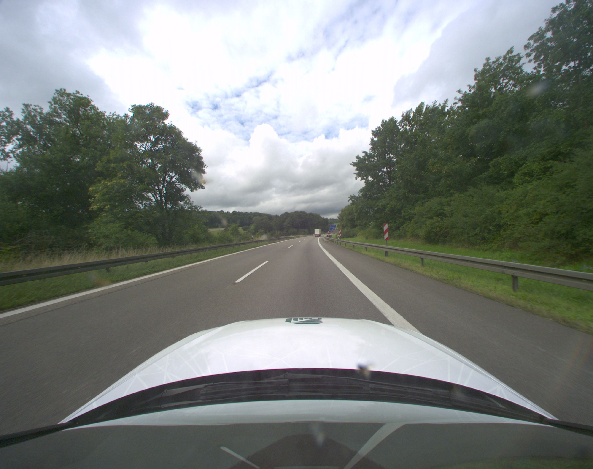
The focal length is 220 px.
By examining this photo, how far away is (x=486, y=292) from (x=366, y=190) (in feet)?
86.9

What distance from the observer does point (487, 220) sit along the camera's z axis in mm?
12131

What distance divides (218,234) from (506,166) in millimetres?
29544

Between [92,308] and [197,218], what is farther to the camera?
[197,218]

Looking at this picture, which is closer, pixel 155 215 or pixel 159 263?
pixel 159 263

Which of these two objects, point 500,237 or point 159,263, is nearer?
point 159,263

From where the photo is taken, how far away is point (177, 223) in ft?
59.4

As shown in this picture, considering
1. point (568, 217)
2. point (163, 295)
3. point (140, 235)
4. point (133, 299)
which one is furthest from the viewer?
point (140, 235)

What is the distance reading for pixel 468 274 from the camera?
711cm

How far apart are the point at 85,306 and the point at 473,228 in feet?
56.7

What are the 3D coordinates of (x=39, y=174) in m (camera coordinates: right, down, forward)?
(-20.62, -4.57, 17.49)

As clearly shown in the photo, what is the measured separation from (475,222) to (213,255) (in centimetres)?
1634

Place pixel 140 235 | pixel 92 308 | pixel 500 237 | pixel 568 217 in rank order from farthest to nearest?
pixel 140 235
pixel 500 237
pixel 568 217
pixel 92 308

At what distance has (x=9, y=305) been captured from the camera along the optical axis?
489 cm

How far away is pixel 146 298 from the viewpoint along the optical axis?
5438 mm

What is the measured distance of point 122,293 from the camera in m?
6.00

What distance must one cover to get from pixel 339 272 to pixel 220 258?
351 inches

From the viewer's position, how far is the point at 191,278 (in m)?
7.76

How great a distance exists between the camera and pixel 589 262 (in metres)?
7.52

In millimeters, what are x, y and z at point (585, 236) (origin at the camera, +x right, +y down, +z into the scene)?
(8765, 91, 6821)

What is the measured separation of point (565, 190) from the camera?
7.17 meters

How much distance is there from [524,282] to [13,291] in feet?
41.5

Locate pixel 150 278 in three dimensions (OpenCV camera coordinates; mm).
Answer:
(-5484, 1627, 8129)
